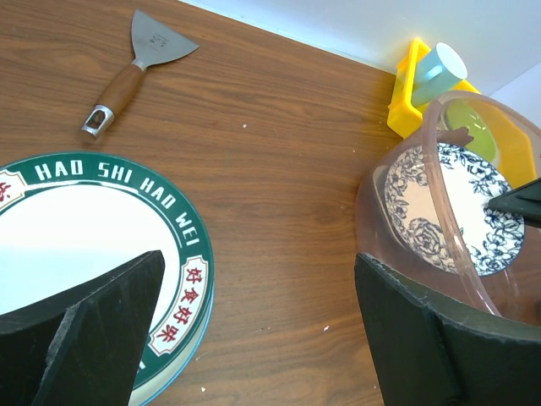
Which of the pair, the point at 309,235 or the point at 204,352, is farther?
the point at 309,235

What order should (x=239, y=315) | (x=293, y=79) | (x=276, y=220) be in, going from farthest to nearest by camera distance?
(x=293, y=79), (x=276, y=220), (x=239, y=315)

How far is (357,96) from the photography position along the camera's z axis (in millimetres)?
597

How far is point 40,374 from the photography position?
70 millimetres

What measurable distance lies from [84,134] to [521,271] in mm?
716

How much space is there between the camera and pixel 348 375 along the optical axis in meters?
0.366

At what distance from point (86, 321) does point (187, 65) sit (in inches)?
16.34

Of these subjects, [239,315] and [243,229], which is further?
[243,229]

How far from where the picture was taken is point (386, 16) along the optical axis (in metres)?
0.609

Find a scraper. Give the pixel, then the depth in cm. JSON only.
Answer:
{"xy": [139, 63], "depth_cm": 37.9}

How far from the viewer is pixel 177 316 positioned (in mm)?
275

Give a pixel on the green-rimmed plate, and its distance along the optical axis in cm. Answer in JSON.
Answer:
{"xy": [101, 246], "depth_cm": 27.9}

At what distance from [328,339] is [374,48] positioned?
58.0cm

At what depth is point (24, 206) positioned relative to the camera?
25.7 cm

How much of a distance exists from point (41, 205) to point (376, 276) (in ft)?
0.888

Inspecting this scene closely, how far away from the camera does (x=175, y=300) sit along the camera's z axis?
28.2 cm

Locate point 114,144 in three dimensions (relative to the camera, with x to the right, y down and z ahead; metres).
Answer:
(-0.169, -0.064, 0.343)

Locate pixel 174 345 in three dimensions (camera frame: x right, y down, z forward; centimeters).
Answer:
(-8.0, 11.0, 25.8)

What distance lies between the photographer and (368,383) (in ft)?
1.229
